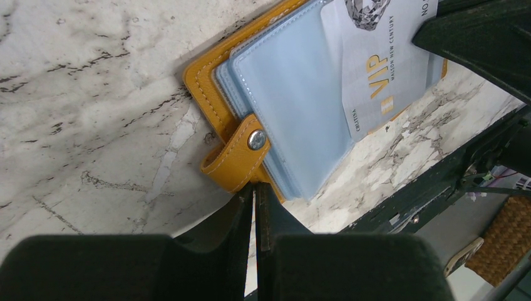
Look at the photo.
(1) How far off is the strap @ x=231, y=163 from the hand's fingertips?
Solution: Approx. 3.8cm.
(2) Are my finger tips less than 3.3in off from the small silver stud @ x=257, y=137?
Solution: Yes.
